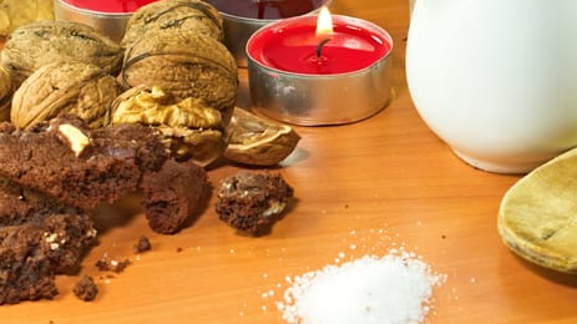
<question>What is the depth value of the chocolate crumb on table at (252,200)?
Options: 8.4 in | 16.6 in</question>
<answer>16.6 in</answer>
<question>Farther one, pixel (180,197) or pixel (294,29)?
Options: pixel (180,197) | pixel (294,29)</question>
<answer>pixel (294,29)</answer>
<question>Depth estimate for the cracked walnut shell at (175,122), please.
Options: 35.1 in | 17.1 in</question>
<answer>17.1 in</answer>
<question>What is the depth value of the red tea light candle at (319,70)?
Options: 18.5 in | 8.7 in</question>
<answer>18.5 in</answer>
<question>What's nearer the camera in this picture, pixel (54,132) or pixel (310,15)?
Options: pixel (54,132) | pixel (310,15)</question>
<answer>pixel (54,132)</answer>
<question>Any idea how far the chocolate crumb on table at (252,200) is from the cracked walnut shell at (175,122) (inches)?</question>
<answer>1.2 in</answer>
<question>I need the actual distance from the red tea light candle at (319,70) to pixel (180,197), not the on-screen one.
Options: 2.7 in | 0.6 in | 1.6 in | 1.0 in</question>
<answer>2.7 in</answer>
<question>How much is the distance from pixel (310,15) to pixel (54,132)?
Options: 0.9 in | 3.9 in | 1.9 in | 0.5 in</question>
<answer>3.9 in</answer>
